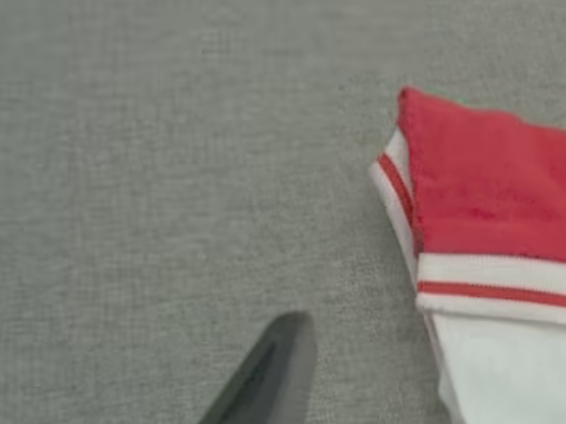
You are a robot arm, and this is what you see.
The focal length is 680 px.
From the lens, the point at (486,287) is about 0.17m away.
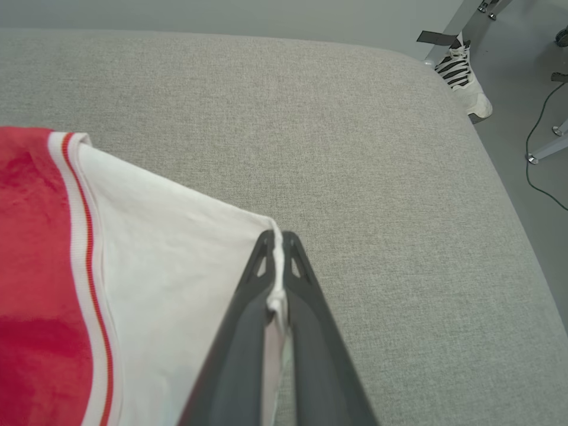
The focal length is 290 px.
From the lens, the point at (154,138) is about 0.20m away.
